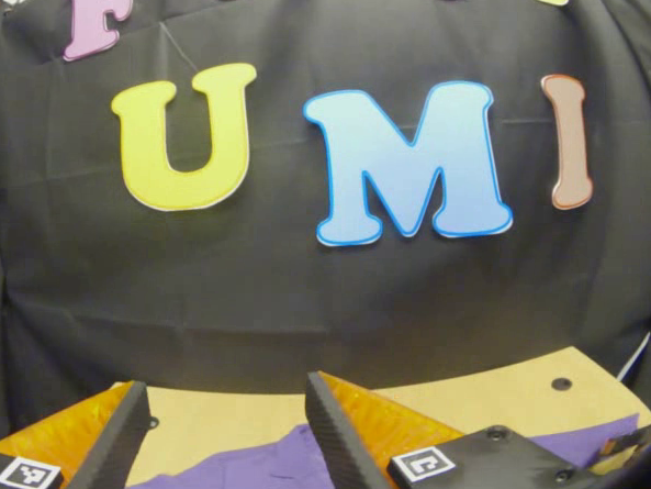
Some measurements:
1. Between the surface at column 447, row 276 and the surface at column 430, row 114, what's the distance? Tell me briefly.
About 36.5 centimeters apart.
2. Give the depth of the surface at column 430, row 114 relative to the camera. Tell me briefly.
65.1 centimeters.
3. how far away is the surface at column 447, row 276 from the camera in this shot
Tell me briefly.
Somewhere near 70.7 centimeters.
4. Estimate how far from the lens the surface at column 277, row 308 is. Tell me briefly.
About 71.1 centimeters from the camera.
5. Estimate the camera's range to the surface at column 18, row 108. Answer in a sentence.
The camera is 69.2 centimeters from the surface at column 18, row 108.
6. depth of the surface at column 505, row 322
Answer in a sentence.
It's 73.9 centimeters away.
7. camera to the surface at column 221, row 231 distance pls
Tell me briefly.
70.5 centimeters.
